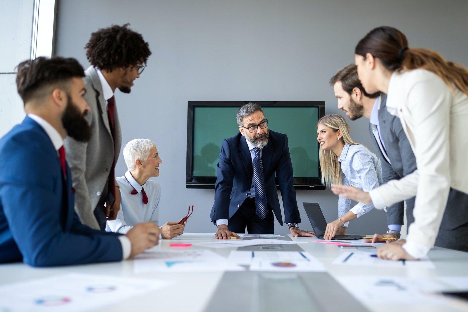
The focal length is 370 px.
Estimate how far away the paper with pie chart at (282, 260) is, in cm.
111.9
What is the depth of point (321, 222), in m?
2.180
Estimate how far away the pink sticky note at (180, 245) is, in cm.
153.8
